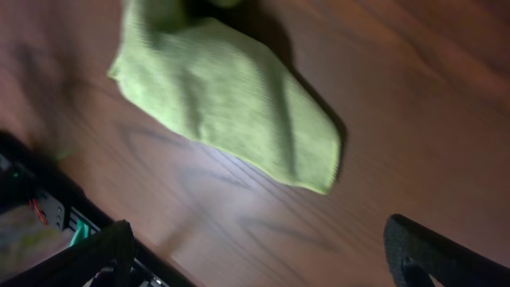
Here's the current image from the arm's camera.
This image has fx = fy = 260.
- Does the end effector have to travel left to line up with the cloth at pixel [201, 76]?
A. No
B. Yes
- B
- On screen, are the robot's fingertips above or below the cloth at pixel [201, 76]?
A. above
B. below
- B
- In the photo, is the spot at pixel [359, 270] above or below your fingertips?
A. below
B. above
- A
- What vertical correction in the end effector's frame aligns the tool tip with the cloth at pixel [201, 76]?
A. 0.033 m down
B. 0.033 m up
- B
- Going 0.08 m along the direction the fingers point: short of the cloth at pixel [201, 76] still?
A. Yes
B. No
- A
